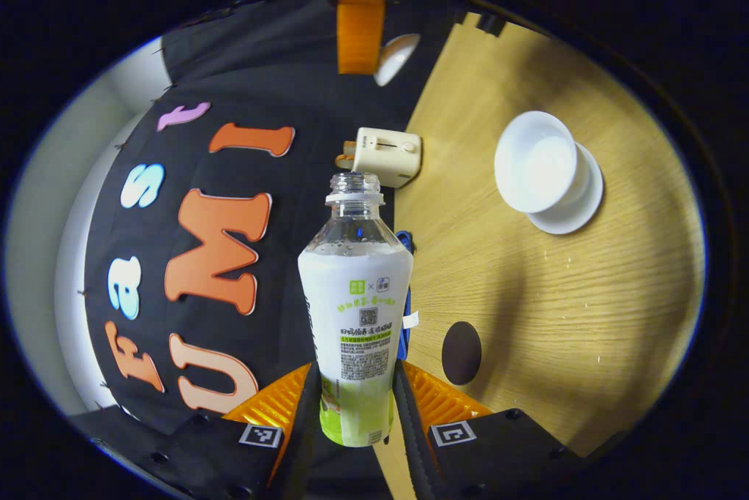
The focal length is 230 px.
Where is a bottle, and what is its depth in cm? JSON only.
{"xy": [355, 260], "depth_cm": 8.7}
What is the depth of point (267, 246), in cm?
56.4
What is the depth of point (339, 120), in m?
0.655
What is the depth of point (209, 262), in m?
0.532
